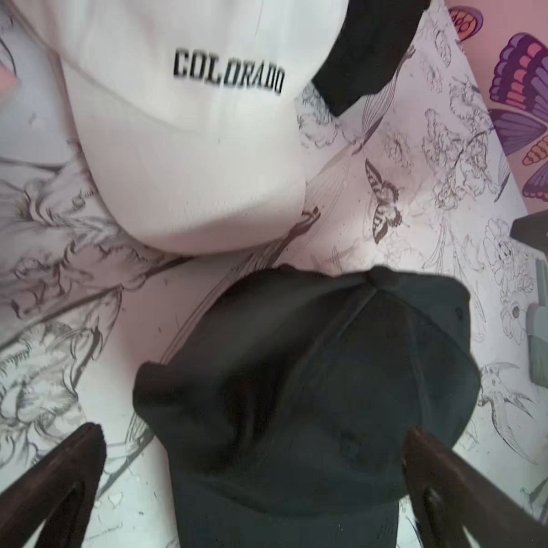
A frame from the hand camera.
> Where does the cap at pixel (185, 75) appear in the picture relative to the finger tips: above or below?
In the picture, the cap at pixel (185, 75) is above the finger tips.
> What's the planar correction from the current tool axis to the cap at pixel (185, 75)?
To center the cap at pixel (185, 75) on the tool axis, the gripper moves 41 mm left and 101 mm up.
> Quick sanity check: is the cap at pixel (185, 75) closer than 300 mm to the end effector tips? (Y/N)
Y.
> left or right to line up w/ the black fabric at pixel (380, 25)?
It's right for the black fabric at pixel (380, 25).
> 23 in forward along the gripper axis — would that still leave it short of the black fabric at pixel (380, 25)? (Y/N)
N.
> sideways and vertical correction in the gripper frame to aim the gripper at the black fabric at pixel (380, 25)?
The gripper should go 118 mm right and 148 mm up.
